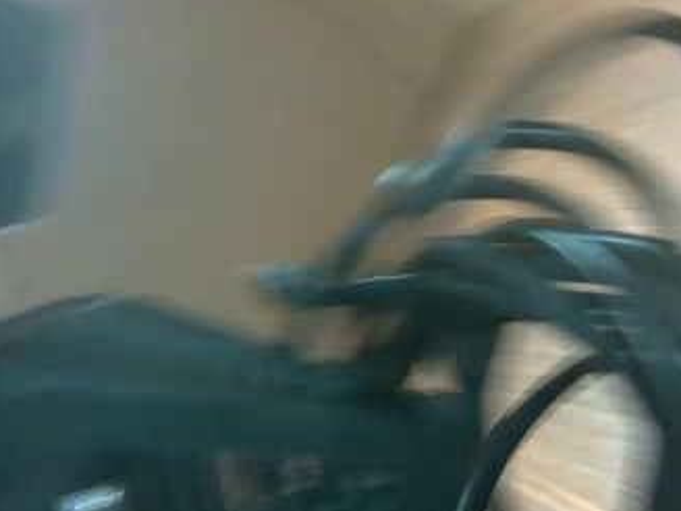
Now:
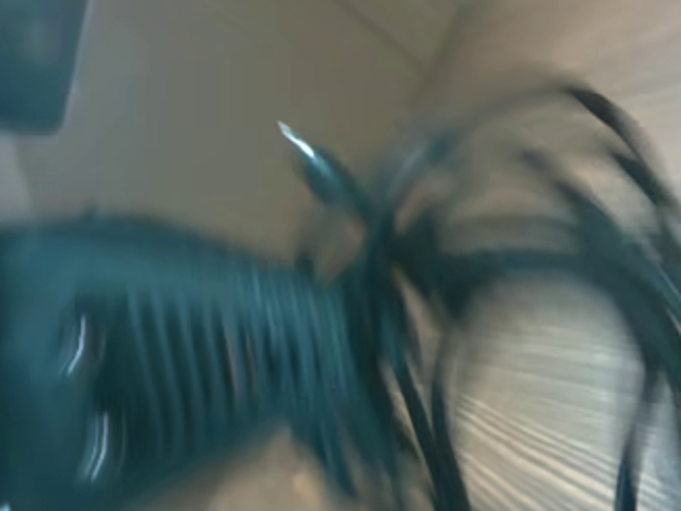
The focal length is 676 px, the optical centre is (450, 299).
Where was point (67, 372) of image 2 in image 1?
moved
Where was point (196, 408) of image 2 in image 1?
moved
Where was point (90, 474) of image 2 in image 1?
moved
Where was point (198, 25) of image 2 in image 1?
[208, 48]
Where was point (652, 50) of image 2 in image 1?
[655, 66]
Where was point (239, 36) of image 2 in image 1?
[249, 57]
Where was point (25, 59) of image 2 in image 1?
moved
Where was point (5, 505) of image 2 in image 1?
moved
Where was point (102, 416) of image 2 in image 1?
moved
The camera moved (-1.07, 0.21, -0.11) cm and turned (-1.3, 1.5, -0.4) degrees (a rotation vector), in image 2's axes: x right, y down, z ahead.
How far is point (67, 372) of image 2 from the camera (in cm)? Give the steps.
Match in image 1: it moved, so can't triangulate
Depth by eye ≈ 12.6 cm
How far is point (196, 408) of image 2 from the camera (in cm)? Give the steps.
Match in image 1: it moved, so can't triangulate
Depth by eye ≈ 13.2 cm
